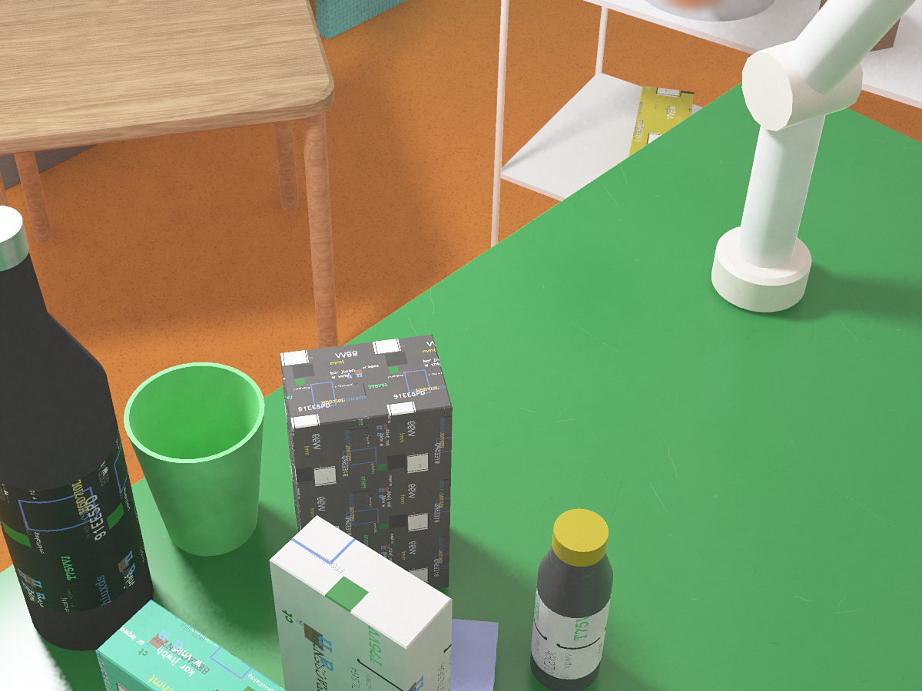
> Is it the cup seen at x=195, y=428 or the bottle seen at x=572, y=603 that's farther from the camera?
cup
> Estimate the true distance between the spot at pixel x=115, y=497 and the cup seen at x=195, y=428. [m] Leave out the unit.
0.130
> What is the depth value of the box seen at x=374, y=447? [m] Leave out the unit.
0.792
